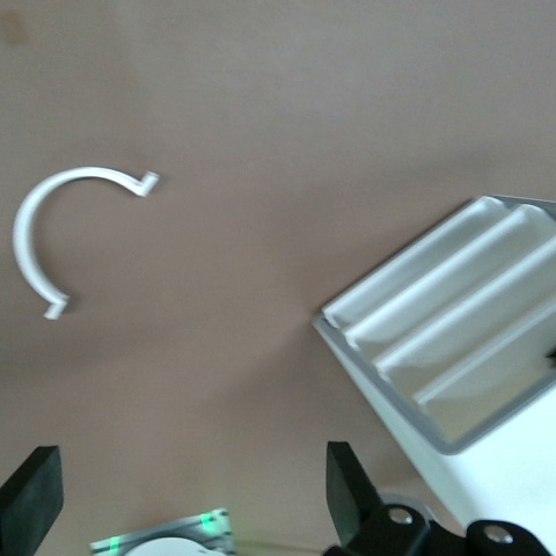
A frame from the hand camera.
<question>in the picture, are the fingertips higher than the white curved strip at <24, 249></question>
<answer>No.</answer>
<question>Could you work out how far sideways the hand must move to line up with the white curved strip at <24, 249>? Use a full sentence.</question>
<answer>The off-center distance of the white curved strip at <24, 249> from the gripper centerline is 20.4 cm left.</answer>
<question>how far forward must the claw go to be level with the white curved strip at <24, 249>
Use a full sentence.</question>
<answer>The approach-axis offset between the TCP and the white curved strip at <24, 249> is 32.2 cm.</answer>
